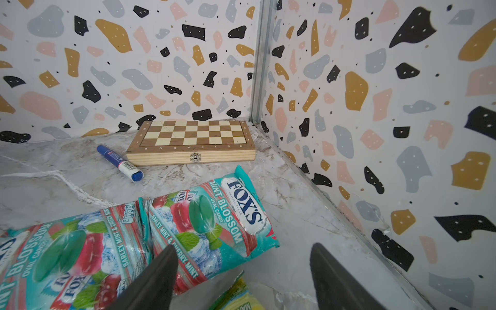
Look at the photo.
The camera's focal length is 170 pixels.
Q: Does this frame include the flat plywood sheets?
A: No.
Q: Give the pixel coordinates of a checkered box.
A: x=192, y=139
